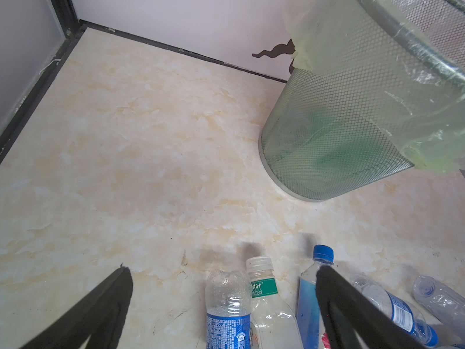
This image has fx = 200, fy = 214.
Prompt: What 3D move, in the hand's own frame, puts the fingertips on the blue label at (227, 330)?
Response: 0.8 centimetres right, 17.7 centimetres down, 6.5 centimetres forward

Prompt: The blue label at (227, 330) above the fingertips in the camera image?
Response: no

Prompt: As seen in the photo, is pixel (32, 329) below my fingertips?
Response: yes

